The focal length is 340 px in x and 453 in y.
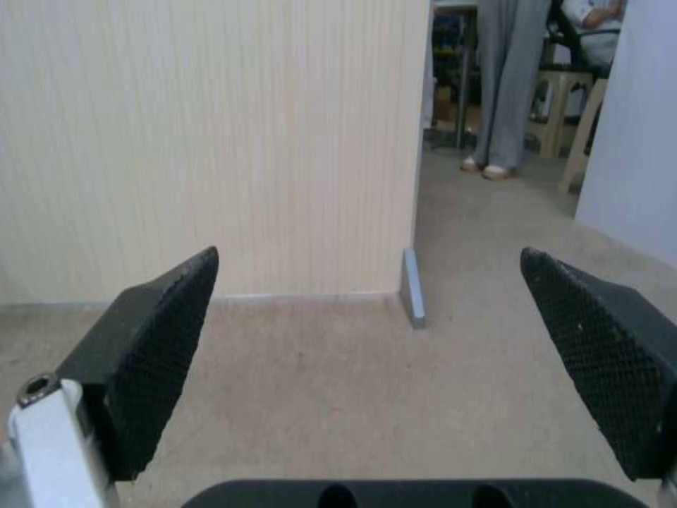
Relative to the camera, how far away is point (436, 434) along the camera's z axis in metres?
0.620

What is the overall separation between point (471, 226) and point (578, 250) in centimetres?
38.9

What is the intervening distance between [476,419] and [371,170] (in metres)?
0.483

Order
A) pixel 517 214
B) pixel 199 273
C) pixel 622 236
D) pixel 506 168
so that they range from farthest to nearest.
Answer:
pixel 506 168
pixel 517 214
pixel 622 236
pixel 199 273

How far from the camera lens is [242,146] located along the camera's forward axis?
0.811 m

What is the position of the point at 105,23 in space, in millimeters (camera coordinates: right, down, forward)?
(-481, -354, 692)

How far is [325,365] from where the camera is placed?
0.755 m

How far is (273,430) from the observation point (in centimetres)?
61.6

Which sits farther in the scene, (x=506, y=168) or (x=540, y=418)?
(x=506, y=168)

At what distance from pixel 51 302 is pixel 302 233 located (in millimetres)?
685

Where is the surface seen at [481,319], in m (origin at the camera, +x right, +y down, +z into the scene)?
(0.373, 0.130, 0.909)

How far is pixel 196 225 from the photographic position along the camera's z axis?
2.871 ft

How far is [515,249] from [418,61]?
76.6 centimetres

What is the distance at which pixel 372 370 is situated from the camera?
747mm

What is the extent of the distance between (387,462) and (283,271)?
0.498 meters

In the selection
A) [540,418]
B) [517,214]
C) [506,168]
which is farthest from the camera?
[506,168]

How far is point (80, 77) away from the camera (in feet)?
2.376

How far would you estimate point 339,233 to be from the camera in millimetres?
924

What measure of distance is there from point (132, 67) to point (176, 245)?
328mm

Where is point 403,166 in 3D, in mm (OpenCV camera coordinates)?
(159, -166, 869)

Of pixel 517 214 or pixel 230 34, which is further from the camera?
pixel 517 214

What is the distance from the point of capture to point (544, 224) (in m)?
1.491
